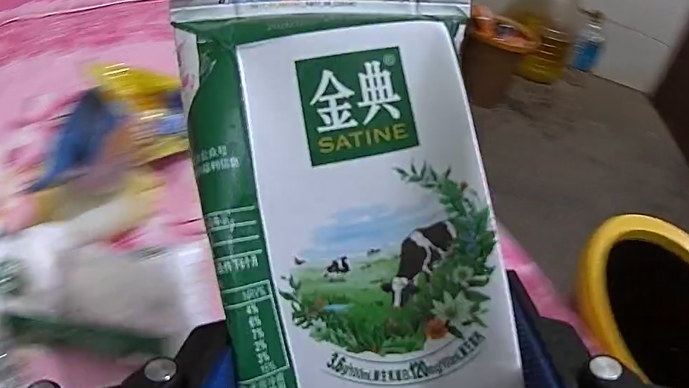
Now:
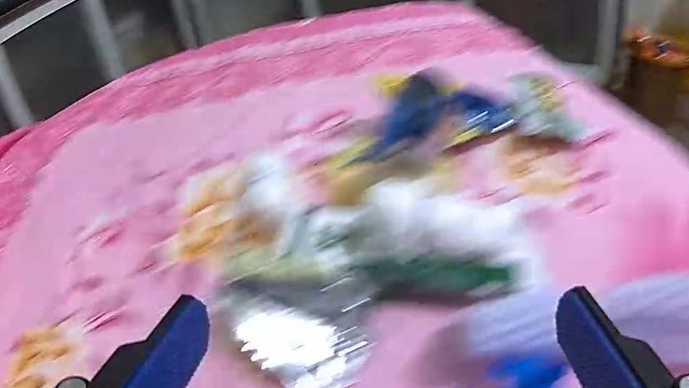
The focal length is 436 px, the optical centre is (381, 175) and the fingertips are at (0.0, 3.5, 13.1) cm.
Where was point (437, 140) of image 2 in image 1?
[124, 160]
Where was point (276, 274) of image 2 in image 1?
out of view
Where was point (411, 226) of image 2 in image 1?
[53, 283]
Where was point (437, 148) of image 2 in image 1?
[131, 165]
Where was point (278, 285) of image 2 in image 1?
out of view
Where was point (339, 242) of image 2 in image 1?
[10, 282]
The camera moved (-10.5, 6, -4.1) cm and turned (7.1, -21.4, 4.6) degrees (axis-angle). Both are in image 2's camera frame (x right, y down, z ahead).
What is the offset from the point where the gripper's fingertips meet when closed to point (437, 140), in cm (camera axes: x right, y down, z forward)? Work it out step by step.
Same point in image 1: (124, 160)
Lens distortion: too large to triangulate
Depth by eye ≈ 29.8 cm
Right of the camera = (x - centre x) * depth / focal length = (437 - 381) * 29.8 / 436 = 3.8 cm
Down from the camera = (y - centre y) * depth / focal length = (140 - 175) * 29.8 / 436 = -2.4 cm
From the fingertips = (right, down, depth) - fingertips = (3.8, -2.4, 29.8) - (0.0, 3.5, 13.1) = (3.8, -5.9, 16.7) cm
Would the fingertips close on that exact spot? no
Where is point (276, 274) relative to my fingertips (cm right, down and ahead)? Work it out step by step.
Same point in image 1: out of view, so can't triangulate
Depth by eye ≈ 23.8 cm
Right of the camera ≈ -6.0 cm
Down from the camera ≈ 5.6 cm
From the fingertips = (right, down, depth) - fingertips = (-6.0, 5.6, 23.8) - (0.0, 3.5, 13.1) = (-6.0, 2.1, 10.7) cm
Would the fingertips close on that exact spot? no
